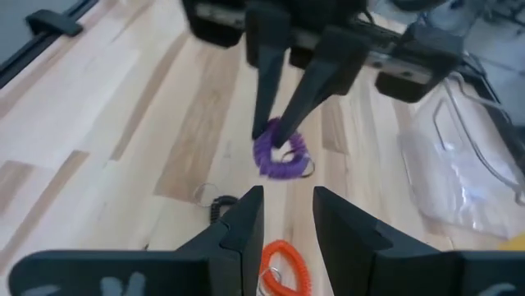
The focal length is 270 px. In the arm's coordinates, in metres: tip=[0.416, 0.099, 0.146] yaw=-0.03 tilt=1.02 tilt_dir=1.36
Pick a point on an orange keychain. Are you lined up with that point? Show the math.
Orange keychain: at (282, 265)
Where the gripper would land if lowered vertically: (224, 274)
Offset right in the image ≈ 0.054 m
Offset up in the image ≈ 0.011 m
Image right, in the arm's axes = (cos(yaw), sin(yaw)) = (cos(-0.03), sin(-0.03)) = (1.000, -0.030)
Image up, in the arm's axes = (-sin(yaw), cos(yaw)) = (0.030, 1.000)
Move = offset right × image right + offset up × image up = 0.054 × (1.000, -0.030) + 0.011 × (0.030, 1.000) = (0.054, 0.009) m
New position = tip + move = (0.416, 0.099) + (0.054, 0.009) = (0.470, 0.108) m
Distance to move = √(0.054² + 0.009²) = 0.055 m
Lined up (within 0.02 m)? 0.055 ≥ 0.02, so no
